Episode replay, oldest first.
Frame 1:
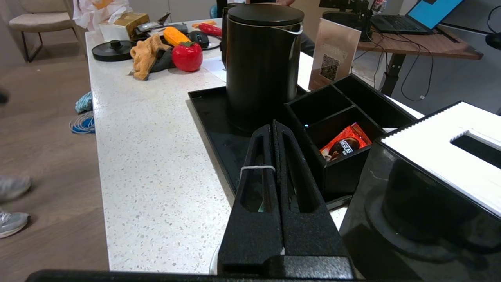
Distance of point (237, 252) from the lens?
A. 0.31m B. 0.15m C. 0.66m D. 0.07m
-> D
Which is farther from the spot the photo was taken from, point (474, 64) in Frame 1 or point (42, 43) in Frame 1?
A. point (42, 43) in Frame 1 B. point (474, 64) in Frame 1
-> A
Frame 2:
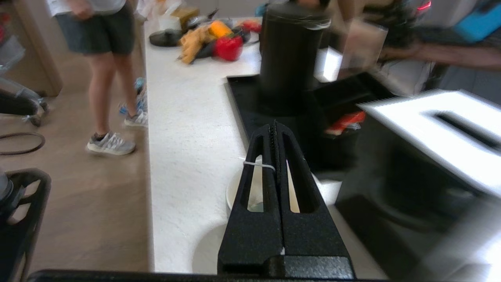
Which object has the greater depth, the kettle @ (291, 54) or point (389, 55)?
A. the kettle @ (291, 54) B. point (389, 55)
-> B
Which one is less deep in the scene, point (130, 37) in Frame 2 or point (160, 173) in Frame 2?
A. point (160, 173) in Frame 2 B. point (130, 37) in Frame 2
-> A
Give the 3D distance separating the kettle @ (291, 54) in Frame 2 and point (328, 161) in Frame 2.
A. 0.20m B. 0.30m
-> A
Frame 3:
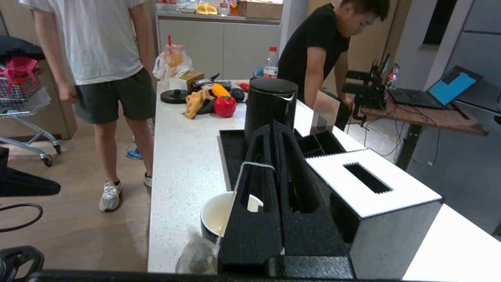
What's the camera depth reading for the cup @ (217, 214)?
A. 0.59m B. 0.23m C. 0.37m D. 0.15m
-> C
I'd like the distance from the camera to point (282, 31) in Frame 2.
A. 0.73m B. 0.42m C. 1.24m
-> B
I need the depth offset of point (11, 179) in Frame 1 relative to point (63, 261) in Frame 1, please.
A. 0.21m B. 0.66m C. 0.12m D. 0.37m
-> D
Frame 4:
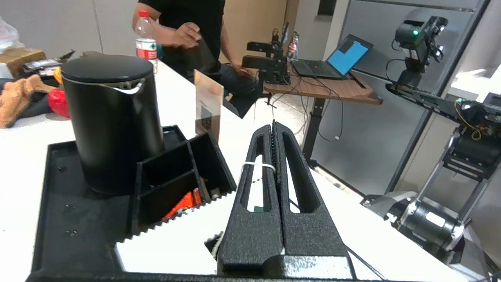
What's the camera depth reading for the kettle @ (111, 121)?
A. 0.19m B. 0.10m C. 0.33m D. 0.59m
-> C
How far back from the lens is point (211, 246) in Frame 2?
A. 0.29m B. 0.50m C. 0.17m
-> A
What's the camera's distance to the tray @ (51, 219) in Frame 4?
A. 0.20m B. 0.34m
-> B
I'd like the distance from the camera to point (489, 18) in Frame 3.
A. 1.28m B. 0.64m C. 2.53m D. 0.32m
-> A
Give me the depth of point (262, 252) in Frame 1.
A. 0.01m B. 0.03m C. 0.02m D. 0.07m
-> D
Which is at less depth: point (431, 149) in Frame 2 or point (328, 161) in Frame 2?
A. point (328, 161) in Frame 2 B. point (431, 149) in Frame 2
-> B
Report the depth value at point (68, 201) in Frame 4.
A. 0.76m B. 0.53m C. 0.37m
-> C
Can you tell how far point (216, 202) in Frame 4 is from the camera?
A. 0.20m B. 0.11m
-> A
